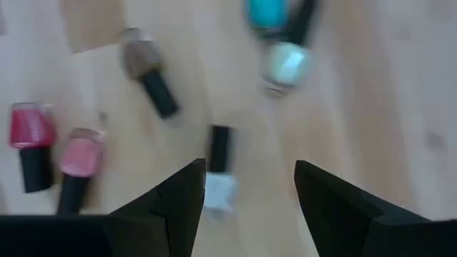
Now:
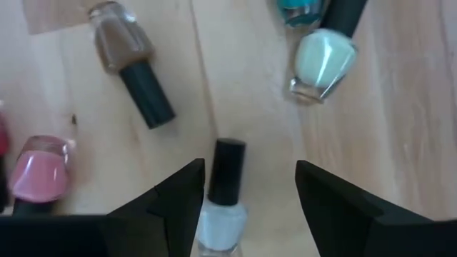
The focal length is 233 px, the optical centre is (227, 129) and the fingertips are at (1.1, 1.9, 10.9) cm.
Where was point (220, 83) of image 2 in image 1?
[213, 83]
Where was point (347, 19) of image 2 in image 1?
[298, 34]
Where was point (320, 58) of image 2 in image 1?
[281, 62]
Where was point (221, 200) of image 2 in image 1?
[216, 169]
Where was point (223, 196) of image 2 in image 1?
[218, 166]
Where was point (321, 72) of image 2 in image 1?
[283, 73]
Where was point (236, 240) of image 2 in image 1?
[229, 201]
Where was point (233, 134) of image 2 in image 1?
[225, 120]
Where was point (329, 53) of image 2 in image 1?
[287, 59]
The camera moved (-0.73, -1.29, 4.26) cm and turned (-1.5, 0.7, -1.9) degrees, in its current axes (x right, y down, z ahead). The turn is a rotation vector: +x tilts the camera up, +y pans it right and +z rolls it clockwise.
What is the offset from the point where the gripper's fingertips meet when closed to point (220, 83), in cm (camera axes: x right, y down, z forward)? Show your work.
In image 1: (213, 83)
Lens distortion: small
With the camera's turn undone = (213, 83) rotated by (1.5, -0.7, 1.9) degrees = (212, 76)
Parallax in x = 212 - 220 = -8 px, too small to triangulate
Depth ~ 12.4 cm
Right of the camera = (x - centre x) * depth / focal length = (220 - 227) * 12.4 / 233 = -0.4 cm
Down from the camera = (y - centre y) * depth / focal length = (83 - 129) * 12.4 / 233 = -2.4 cm
From the fingertips = (right, down, depth) - fingertips = (-0.4, -2.4, 12.4) - (1.1, 1.9, 10.9) = (-1.5, -4.3, 1.5) cm
Is that point where the fingertips would close? no
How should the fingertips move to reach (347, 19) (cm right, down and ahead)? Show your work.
In image 1: (298, 34)
Lens distortion: small
With the camera's turn undone = (298, 34) rotated by (1.5, -0.7, 1.9) degrees = (299, 30)
Parallax in x = 299 - 347 = -48 px
Pixels from centre = 299 - 227 = 72 px
Depth = (focal length * move right - pixels from centre * move ahead) / parallax = (233 * (-0.73) - 72 * 4.26) / (-48) = (-170.09 - 306.72) / (-48) = -476.81 / (-48) = 9.9 cm
Right of the camera = (x - centre x) * depth / focal length = (347 - 227) * 9.9 / 233 = 5.1 cm
Down from the camera = (y - centre y) * depth / focal length = (19 - 129) * 9.9 / 233 = -4.7 cm
From the fingertips = (right, down, depth) - fingertips = (5.1, -4.7, 9.9) - (1.1, 1.9, 10.9) = (4.0, -6.6, -1.0) cm
Is that point where the fingertips would close? no
